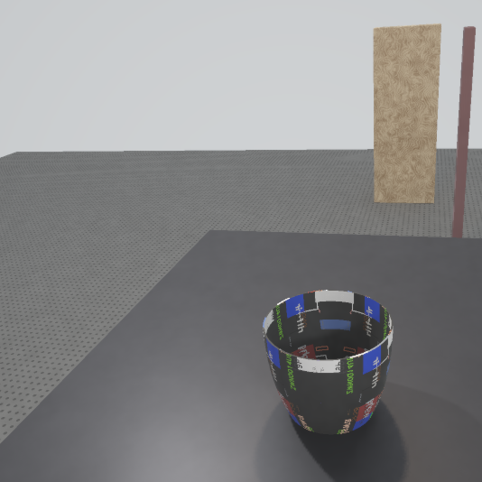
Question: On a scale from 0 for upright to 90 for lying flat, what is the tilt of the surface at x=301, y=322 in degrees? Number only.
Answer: 6

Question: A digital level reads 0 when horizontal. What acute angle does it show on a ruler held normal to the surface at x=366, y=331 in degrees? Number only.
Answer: 7

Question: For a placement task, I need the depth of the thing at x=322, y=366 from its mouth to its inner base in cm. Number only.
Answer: 12.7

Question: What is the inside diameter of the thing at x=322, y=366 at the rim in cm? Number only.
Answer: 16.1

